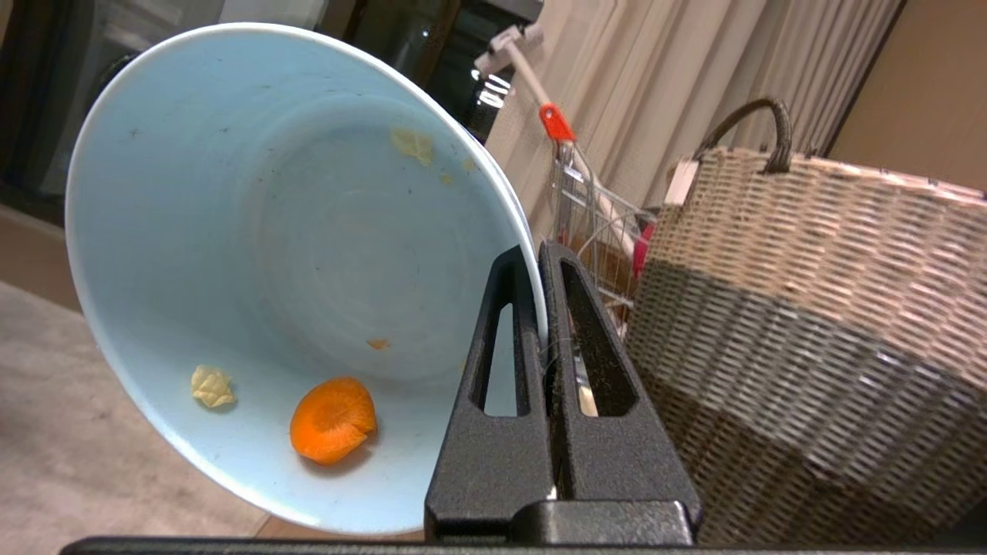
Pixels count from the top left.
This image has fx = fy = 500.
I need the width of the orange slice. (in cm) Approximately 2.6 centimeters.
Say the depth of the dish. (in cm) Approximately 16.2 centimeters.
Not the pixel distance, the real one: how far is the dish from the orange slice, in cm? Approximately 6.4 centimeters.
